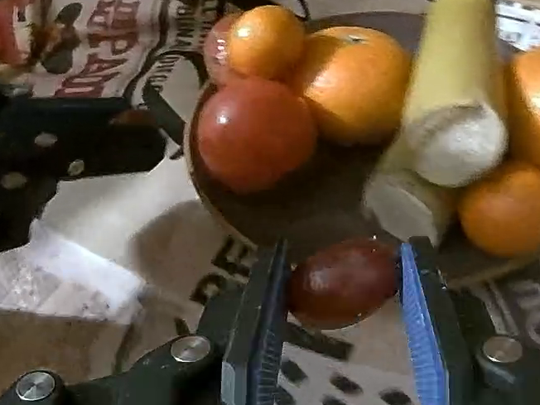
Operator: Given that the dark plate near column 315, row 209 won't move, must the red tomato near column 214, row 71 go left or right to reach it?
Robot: Right
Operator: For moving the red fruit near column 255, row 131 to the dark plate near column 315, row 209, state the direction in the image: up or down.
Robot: Down
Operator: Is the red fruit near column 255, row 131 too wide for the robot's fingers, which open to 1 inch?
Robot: Yes
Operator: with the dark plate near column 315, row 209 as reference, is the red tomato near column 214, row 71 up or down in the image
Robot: Up
